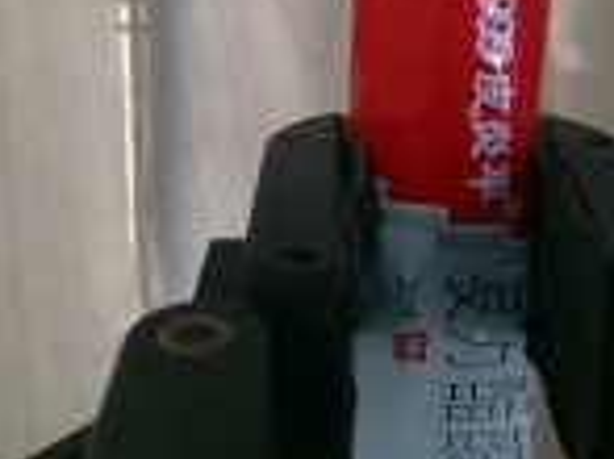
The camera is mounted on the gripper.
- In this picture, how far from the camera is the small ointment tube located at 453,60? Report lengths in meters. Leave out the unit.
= 0.092
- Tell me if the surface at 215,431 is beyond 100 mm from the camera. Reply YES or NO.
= NO
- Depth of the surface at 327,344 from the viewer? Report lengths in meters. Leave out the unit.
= 0.079
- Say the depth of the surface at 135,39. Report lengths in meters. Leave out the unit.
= 0.166
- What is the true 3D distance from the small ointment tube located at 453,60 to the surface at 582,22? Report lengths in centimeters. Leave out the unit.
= 8.9
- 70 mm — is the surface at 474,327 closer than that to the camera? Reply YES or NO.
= NO
